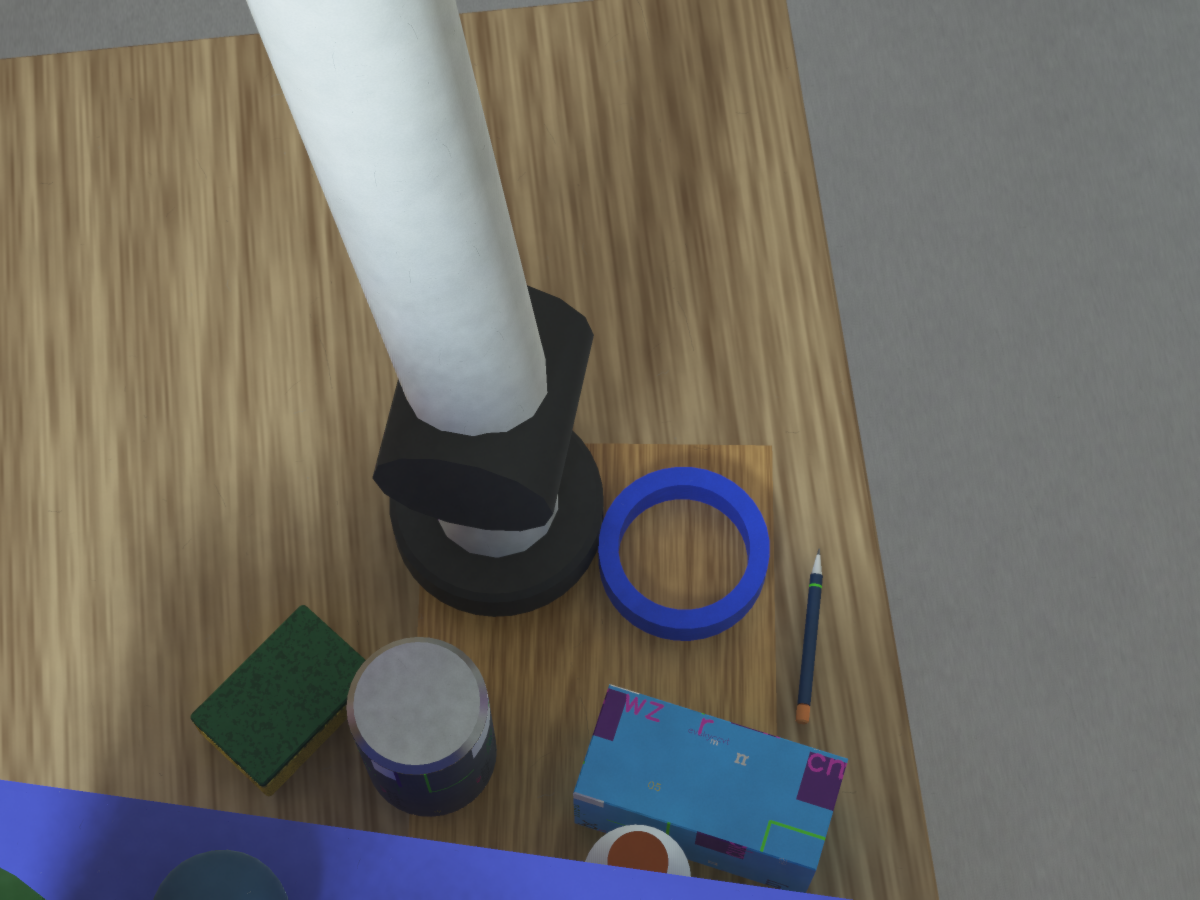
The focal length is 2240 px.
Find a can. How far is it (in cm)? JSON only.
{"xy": [423, 726], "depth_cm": 116.1}
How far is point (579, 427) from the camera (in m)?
1.34
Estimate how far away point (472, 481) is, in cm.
111.8
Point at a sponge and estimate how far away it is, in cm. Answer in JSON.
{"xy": [281, 700], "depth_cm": 124.8}
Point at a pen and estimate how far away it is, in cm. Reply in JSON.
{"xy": [809, 642], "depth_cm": 128.5}
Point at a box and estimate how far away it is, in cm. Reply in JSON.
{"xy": [709, 788], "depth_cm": 118.3}
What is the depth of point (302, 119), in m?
0.85
